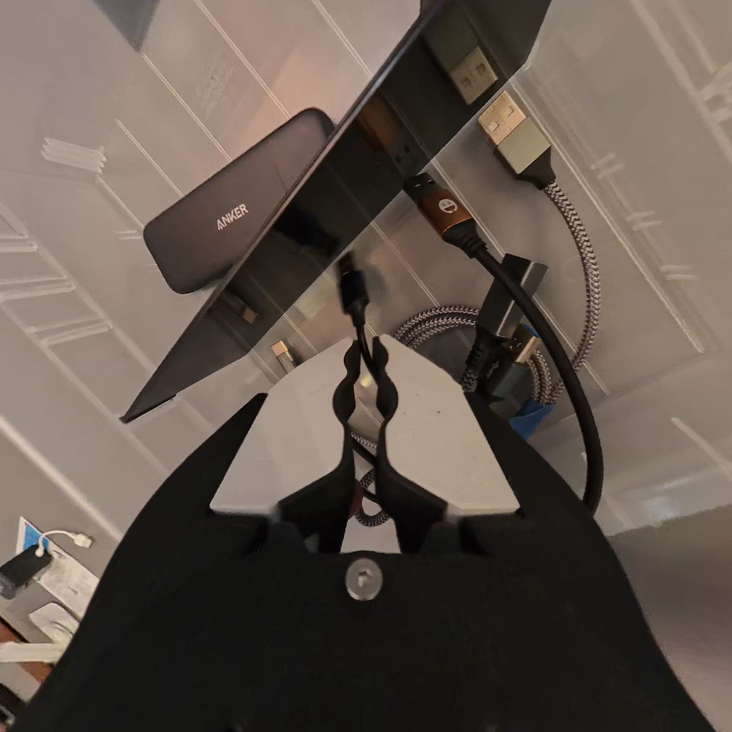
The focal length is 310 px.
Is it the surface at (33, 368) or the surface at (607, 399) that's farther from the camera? surface at (607, 399)
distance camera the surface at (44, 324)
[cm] 12.7
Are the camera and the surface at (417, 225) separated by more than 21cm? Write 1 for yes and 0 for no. 0
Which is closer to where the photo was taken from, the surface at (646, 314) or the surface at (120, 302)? surface at (646, 314)
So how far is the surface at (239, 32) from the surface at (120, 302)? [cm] 13.2
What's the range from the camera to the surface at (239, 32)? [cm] 13.0
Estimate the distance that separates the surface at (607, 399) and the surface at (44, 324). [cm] 24.4
